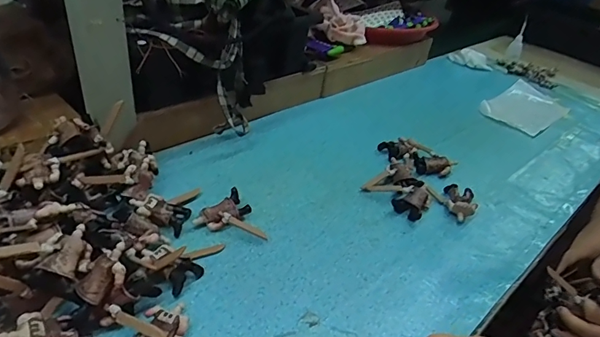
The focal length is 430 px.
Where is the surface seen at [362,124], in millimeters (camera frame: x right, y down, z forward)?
(104, -73, 715)

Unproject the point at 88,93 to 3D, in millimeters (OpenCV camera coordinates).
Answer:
(-230, -82, 472)

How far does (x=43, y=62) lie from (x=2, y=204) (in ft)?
0.847

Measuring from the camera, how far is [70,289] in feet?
1.102

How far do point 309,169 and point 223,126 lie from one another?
135 millimetres

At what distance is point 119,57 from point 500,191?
512mm

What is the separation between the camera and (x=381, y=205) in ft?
1.768

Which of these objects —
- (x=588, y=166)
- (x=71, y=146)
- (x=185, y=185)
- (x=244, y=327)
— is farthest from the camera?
(x=588, y=166)

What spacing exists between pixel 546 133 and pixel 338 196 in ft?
1.558

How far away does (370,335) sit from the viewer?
1.258ft

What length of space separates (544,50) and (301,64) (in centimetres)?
83.9

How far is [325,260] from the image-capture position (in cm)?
45.2

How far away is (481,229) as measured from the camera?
20.77 inches

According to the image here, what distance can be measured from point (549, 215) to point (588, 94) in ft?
1.906

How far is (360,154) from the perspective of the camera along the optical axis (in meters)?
0.630

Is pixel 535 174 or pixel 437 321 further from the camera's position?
pixel 535 174

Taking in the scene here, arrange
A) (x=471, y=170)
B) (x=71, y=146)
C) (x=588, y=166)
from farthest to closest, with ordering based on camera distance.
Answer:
1. (x=588, y=166)
2. (x=471, y=170)
3. (x=71, y=146)

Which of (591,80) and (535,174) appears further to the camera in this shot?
(591,80)

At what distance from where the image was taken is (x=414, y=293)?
16.92 inches

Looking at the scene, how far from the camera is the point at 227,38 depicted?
51.8cm

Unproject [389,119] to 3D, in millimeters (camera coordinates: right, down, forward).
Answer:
(159, -87, 756)

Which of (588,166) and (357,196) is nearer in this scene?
(357,196)

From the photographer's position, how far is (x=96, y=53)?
442 mm
